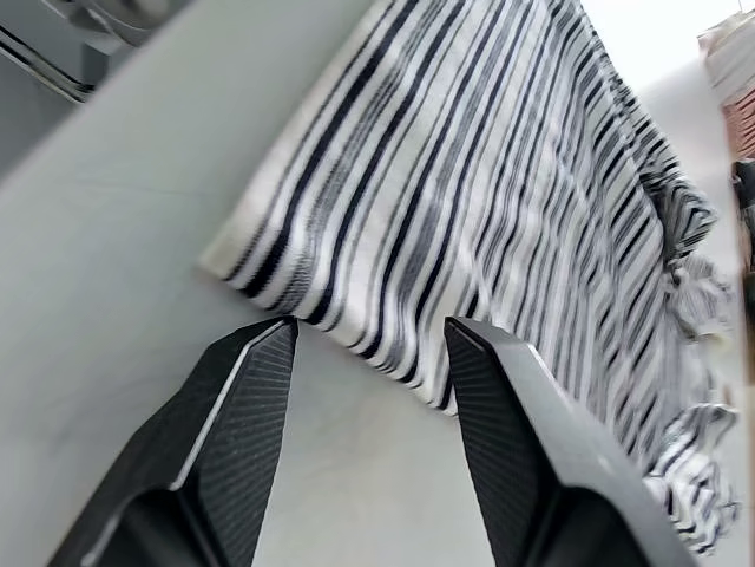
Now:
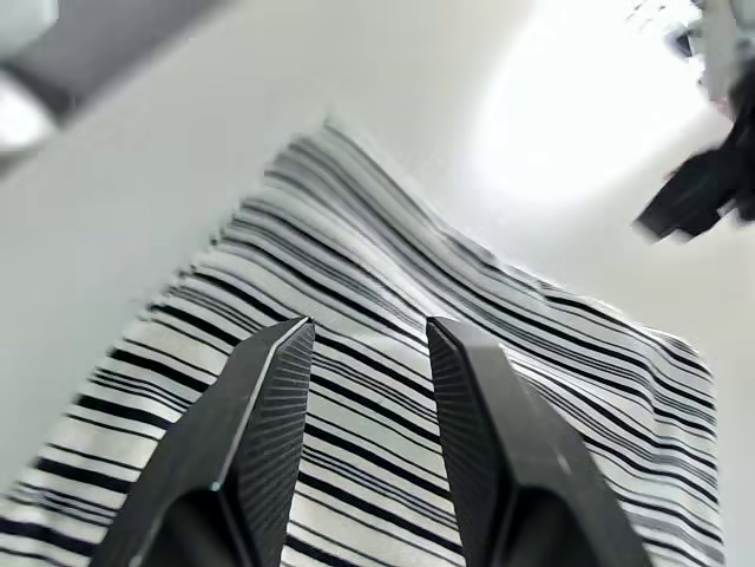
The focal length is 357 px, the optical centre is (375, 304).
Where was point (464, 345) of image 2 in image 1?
on the gripper
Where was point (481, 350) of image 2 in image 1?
on the gripper
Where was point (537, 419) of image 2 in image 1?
on the gripper
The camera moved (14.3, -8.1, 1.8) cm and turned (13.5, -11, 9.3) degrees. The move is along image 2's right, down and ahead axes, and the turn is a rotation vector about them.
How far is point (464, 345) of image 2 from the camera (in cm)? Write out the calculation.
Same point in image 1: it moves with the camera, so can't triangulate
Estimated depth ≈ 7.6 cm
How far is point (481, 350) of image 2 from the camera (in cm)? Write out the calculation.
Same point in image 1: it moves with the camera, so can't triangulate
Estimated depth ≈ 7.5 cm
